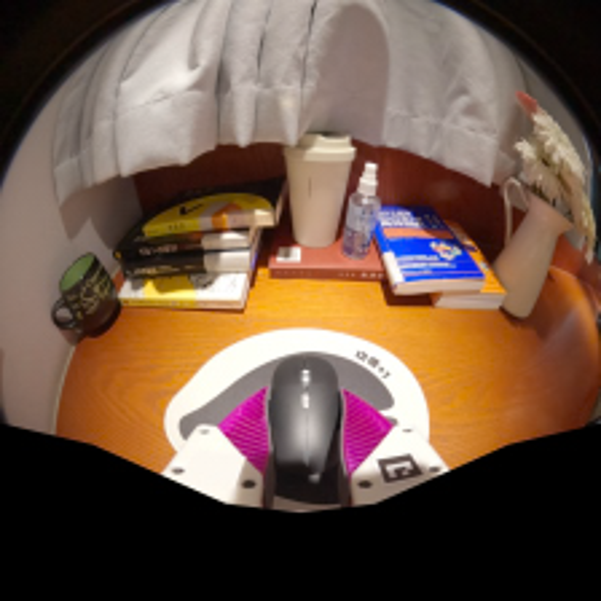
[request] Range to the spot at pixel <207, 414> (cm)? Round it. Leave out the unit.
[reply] 20
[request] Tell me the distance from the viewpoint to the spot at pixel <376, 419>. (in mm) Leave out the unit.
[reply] 106
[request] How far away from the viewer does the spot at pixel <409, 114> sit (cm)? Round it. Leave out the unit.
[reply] 25
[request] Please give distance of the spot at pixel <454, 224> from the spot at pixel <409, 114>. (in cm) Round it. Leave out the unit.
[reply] 25
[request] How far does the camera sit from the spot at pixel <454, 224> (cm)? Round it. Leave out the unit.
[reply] 40
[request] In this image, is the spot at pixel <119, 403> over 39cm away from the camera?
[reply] No.
